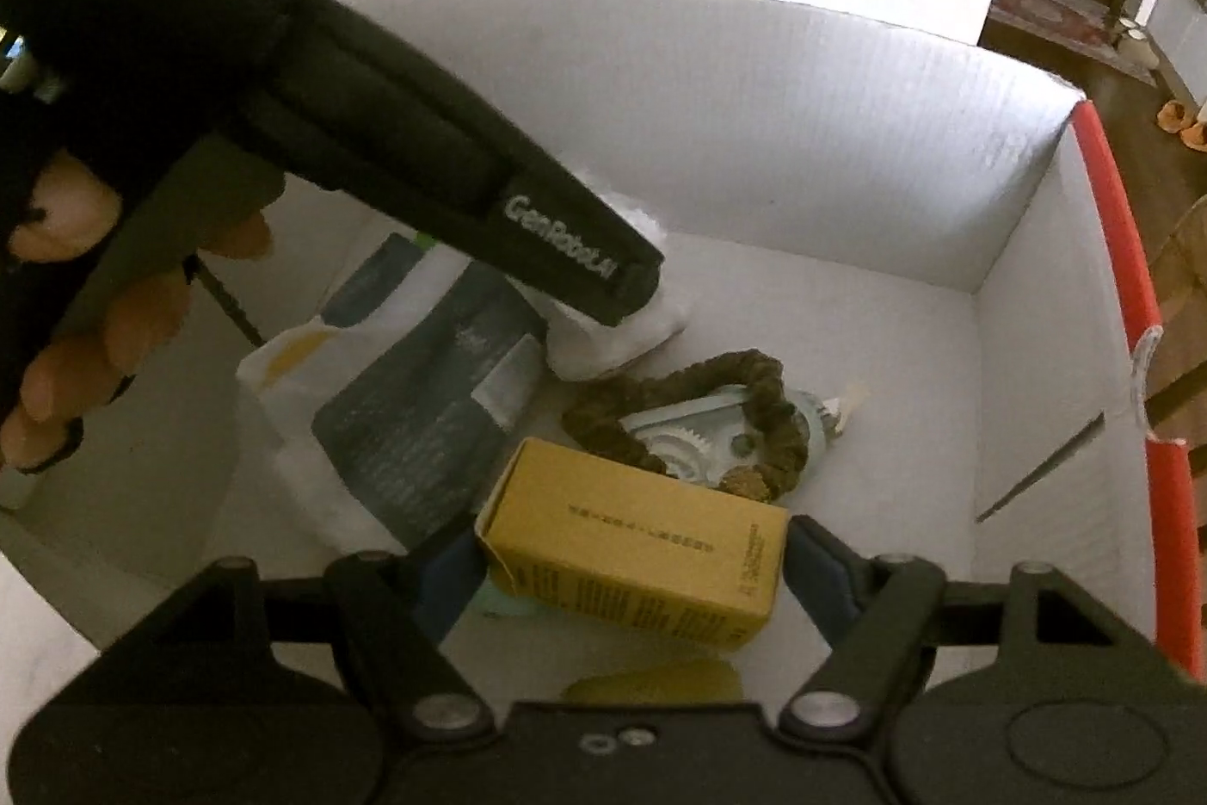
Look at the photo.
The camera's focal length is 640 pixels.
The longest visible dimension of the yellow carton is 6.3cm.
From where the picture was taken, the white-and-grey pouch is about 17.6cm away.
